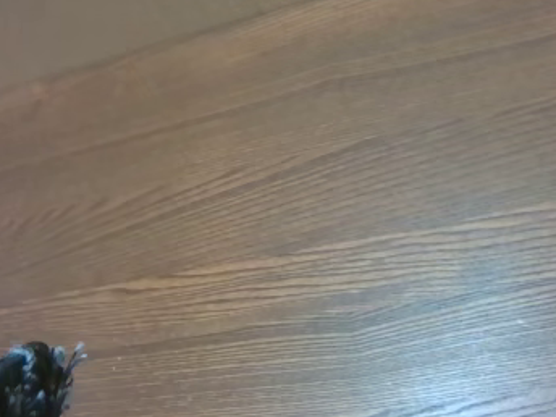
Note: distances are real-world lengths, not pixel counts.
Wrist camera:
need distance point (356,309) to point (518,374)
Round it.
15 cm or so.
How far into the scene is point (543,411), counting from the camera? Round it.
Estimated at 41 cm.
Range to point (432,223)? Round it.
That's 51 cm.
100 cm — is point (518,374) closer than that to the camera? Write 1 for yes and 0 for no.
1
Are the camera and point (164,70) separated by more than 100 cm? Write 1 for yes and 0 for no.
0
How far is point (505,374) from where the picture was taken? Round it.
43 cm from the camera.
